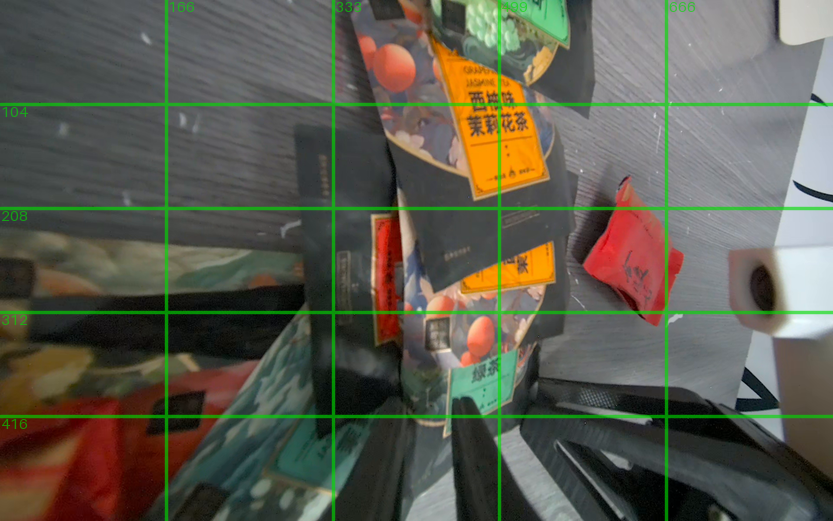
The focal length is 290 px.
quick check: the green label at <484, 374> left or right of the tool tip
right
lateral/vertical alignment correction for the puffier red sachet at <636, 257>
13.0 cm to the right, 0.6 cm up
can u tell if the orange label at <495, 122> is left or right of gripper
right
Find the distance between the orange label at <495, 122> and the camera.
9.7 cm
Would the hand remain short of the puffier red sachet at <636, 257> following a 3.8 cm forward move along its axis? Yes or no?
yes
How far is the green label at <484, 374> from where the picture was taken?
10.8 cm
